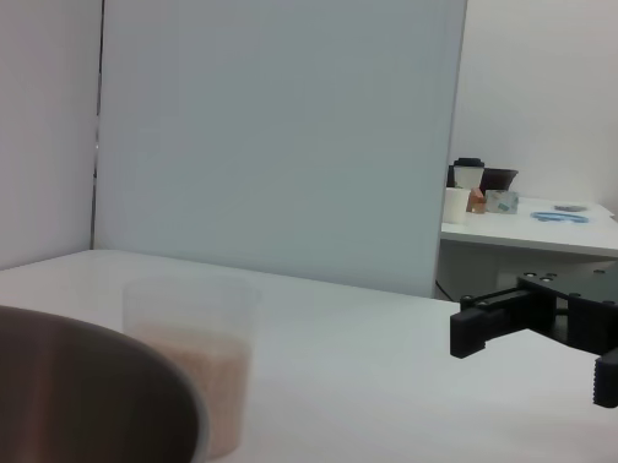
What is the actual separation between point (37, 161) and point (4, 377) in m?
0.460

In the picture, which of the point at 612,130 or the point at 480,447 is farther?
the point at 612,130

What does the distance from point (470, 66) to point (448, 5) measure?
168.8 centimetres

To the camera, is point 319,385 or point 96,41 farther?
point 96,41

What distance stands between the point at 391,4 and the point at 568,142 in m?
1.720

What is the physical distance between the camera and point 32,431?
32.0cm

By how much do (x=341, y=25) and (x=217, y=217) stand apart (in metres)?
0.243

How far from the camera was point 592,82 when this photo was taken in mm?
2261

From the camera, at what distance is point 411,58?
73.4cm

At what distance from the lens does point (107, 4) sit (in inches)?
32.12

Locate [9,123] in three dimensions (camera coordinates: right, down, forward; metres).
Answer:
(-0.281, -0.102, 0.695)

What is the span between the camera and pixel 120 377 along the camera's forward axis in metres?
0.313

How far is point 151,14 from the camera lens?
0.803m

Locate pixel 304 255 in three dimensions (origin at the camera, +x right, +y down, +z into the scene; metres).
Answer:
(-0.005, 0.025, 0.793)

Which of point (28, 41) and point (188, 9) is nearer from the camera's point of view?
point (28, 41)

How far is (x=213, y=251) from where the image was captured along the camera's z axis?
82.2 centimetres

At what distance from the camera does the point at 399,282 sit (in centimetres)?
76.9
